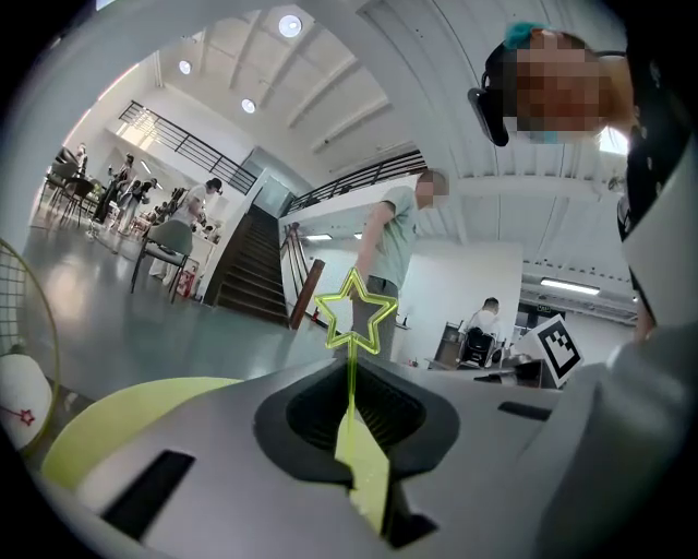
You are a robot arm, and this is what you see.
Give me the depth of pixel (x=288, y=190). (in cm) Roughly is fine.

About 667cm

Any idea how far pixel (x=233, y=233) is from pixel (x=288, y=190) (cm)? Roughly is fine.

About 606cm

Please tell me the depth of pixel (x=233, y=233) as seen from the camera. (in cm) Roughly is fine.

About 181cm

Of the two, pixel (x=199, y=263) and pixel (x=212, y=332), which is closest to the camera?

Pixel (x=212, y=332)

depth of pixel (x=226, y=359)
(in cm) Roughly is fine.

About 97cm

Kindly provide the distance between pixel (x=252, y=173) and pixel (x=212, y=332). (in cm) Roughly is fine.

About 640cm

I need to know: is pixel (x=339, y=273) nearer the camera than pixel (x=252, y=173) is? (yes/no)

Yes

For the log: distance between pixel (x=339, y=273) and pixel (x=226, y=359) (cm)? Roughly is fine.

About 317cm

